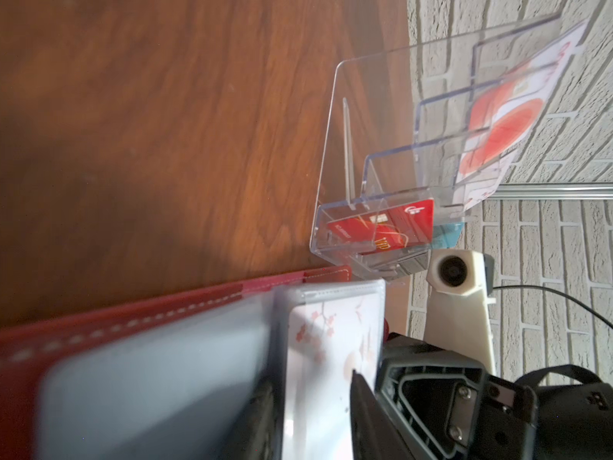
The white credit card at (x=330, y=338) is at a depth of 9.9 centimetres.
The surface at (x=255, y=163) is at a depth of 8.8 centimetres.
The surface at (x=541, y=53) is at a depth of 11.3 centimetres.
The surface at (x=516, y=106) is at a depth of 14.1 centimetres.
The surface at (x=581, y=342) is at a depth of 60.7 centimetres.
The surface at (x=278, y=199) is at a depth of 10.1 centimetres.
